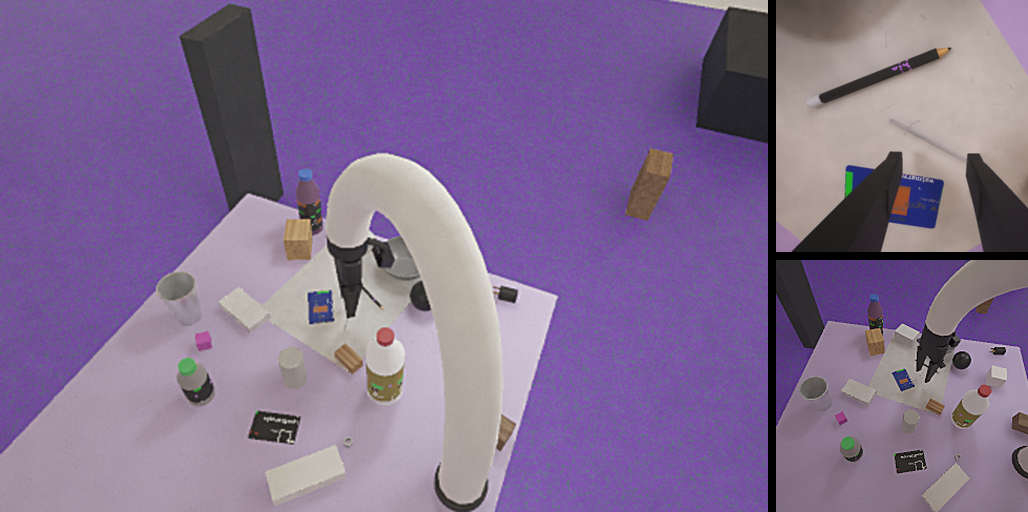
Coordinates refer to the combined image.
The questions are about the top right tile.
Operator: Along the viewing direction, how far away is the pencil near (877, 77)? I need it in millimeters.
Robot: 158
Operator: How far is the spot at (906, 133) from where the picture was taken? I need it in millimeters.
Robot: 175
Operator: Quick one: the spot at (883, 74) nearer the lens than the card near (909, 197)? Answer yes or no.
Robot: yes
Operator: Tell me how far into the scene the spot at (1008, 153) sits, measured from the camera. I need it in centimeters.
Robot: 16.4
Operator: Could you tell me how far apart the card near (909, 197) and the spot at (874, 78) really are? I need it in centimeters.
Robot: 10.8
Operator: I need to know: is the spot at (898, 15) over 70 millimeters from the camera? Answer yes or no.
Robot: yes
